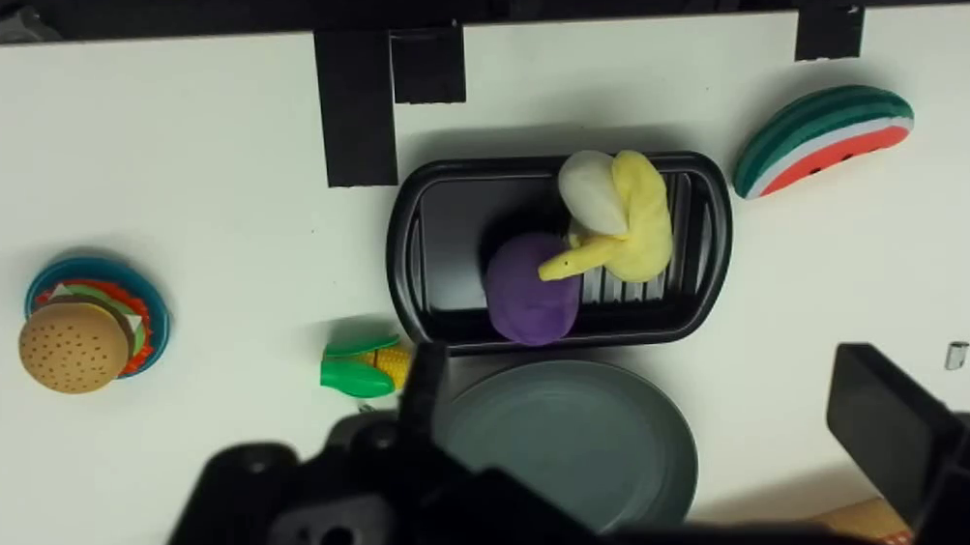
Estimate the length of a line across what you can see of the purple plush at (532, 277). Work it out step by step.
True size ≈ 8.0 cm
Endpoints: (532, 233), (532, 345)
Size in the image = 345 − 233 = 112 px
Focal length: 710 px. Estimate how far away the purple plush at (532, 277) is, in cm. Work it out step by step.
Depth = focal length × true size / size in the image = 710 × 8.0 / 112 = 50.7 cm
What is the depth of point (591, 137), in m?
0.517
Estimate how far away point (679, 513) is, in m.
0.646
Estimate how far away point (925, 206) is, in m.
0.572
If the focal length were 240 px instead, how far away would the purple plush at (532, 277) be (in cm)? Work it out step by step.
Depth = focal length × true size / size in the image = 240 × 8.0 / 112 = 17.1 cm
